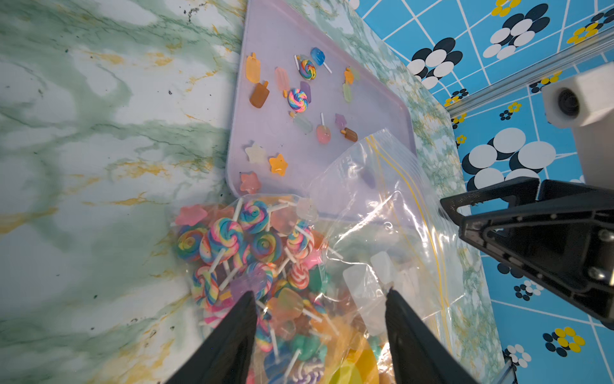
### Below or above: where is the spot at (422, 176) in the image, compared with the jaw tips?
above

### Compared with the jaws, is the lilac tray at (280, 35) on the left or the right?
left

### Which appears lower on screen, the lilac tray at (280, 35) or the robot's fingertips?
the robot's fingertips

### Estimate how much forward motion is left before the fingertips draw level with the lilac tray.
11 inches

